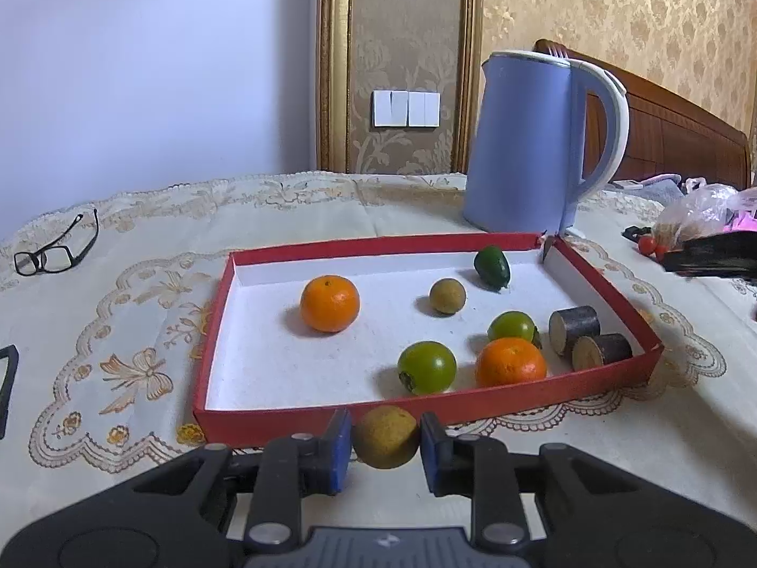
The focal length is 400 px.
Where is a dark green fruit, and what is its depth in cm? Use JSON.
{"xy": [492, 267], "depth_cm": 34.9}
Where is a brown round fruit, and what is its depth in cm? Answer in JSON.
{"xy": [385, 438], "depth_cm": 13.3}
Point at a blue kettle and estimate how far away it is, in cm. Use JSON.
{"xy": [525, 175], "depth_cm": 42.6}
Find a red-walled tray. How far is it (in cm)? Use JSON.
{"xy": [269, 378], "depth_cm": 25.7}
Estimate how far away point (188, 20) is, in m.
0.64
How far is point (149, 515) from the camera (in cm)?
5.9
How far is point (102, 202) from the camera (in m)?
0.58
